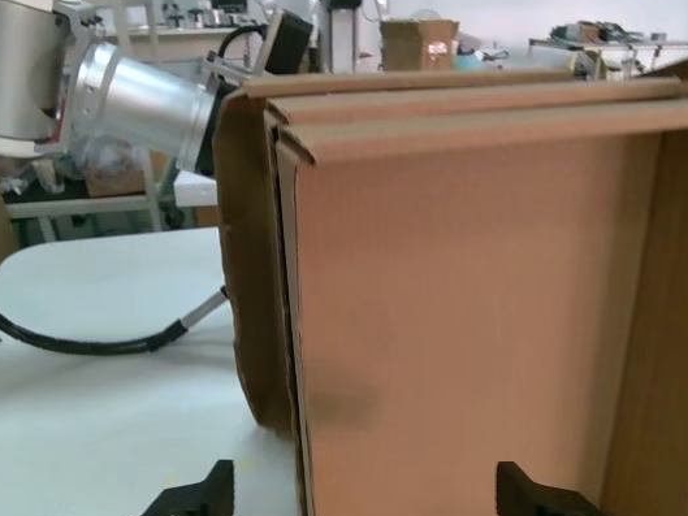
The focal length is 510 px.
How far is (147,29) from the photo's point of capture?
7.526 feet

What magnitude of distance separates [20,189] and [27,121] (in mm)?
1812

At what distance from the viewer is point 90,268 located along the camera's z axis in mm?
608

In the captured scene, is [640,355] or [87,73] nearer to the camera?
[640,355]

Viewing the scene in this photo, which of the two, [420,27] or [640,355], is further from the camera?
[420,27]

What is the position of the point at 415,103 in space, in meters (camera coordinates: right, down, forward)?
(0.026, -0.057, 0.192)

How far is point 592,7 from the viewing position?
4.283m

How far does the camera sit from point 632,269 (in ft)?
0.781

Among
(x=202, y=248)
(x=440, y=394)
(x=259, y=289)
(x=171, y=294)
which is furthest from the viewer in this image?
(x=202, y=248)

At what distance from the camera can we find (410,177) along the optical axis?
0.194 m

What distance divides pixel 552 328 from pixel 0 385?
43.4 cm

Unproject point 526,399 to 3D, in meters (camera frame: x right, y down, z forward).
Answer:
(0.089, 0.070, 0.250)

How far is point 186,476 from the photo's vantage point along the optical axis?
33.7 centimetres

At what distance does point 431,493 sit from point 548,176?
0.166 metres

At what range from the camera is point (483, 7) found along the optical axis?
413.2cm

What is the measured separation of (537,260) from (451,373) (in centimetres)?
6.3

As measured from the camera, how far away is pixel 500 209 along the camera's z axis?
0.685 feet

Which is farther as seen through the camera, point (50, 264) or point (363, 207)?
point (50, 264)

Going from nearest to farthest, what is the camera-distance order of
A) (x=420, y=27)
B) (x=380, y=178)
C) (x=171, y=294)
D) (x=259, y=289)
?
(x=380, y=178) → (x=259, y=289) → (x=171, y=294) → (x=420, y=27)

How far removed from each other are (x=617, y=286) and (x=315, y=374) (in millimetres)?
146

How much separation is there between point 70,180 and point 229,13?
1.457 m

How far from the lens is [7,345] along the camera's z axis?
469 millimetres

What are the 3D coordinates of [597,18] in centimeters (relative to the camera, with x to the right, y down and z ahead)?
(209.9, -198.2, 432.6)
